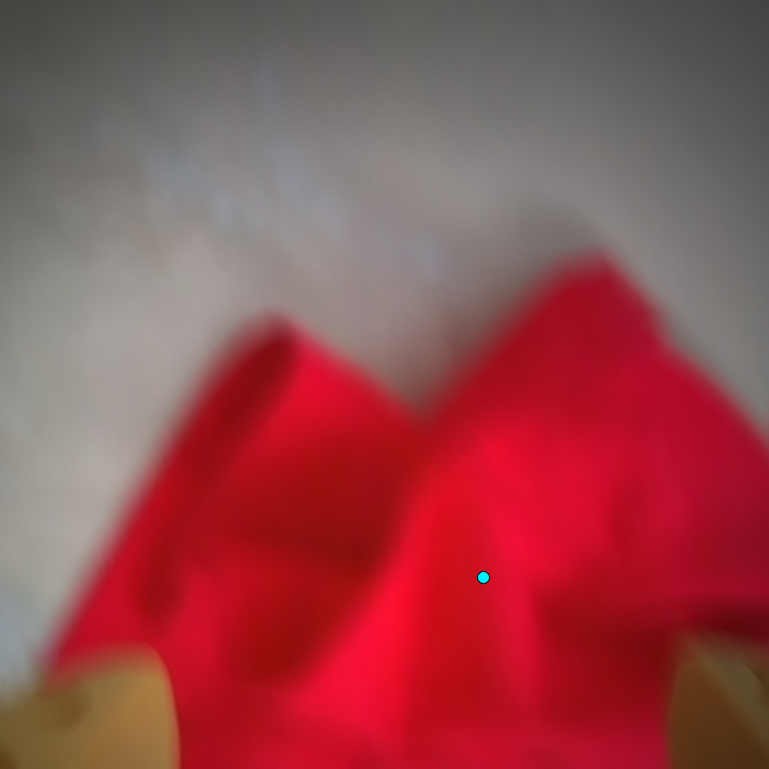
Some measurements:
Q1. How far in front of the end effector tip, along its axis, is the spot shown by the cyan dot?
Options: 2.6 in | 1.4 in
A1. 2.6 in

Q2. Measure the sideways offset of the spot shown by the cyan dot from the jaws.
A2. 0.5 in to the right

